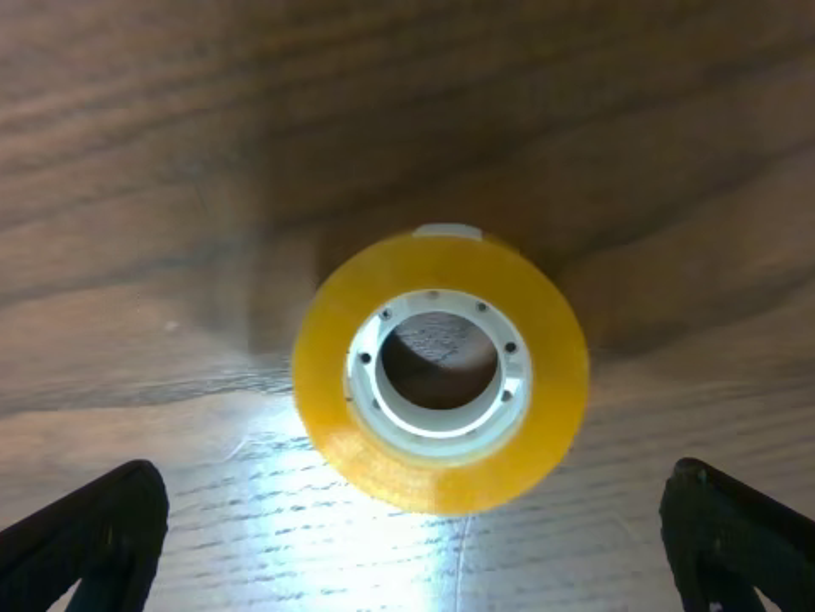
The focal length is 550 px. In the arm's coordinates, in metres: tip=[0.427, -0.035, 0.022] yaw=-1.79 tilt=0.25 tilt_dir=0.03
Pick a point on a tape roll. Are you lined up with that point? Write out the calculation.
Tape roll: pixel (447, 461)
Spot straight below the gripper: (409, 471)
Error right in the image ~ 0.007 m
Error up in the image ~ 0.002 m
Image right, in the arm's axes = (cos(yaw), sin(yaw)) = (cos(-1.79), sin(-1.79)) = (-0.217, -0.976)
Image up, in the arm's axes = (-sin(yaw), cos(yaw)) = (0.976, -0.217)
Move = error right * image right + error up * image up = 0.007 * (-0.217, -0.976) + 0.002 * (0.976, -0.217) = (0.000, -0.007) m
Goal = tip + move = (0.427, -0.035) + (0.000, -0.007) = (0.427, -0.042) m
Length of the move = sqrt(0.000**2 + (-0.007)**2) = 0.007 m
Lined up (within 0.02 m)? 0.007 < 0.02, so yes
